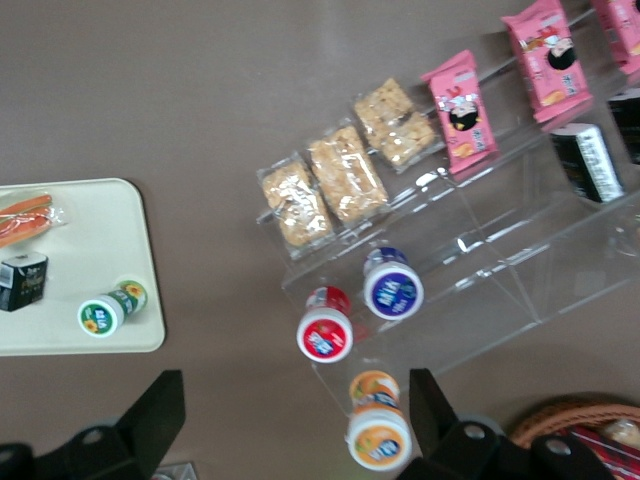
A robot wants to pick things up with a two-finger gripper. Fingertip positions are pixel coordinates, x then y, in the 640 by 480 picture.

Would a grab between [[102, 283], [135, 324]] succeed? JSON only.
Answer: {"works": true}

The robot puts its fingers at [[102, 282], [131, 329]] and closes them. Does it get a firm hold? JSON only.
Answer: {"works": true}

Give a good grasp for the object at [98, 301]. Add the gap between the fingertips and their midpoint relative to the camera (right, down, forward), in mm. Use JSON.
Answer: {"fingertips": [[93, 288], [127, 330]], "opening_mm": 74, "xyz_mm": [-294, 95, 527]}

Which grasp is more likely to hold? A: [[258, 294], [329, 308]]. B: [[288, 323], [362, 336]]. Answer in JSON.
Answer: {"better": "B", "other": "finger_hits_object"}

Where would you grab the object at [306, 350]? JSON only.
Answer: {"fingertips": [[290, 320], [361, 331]]}

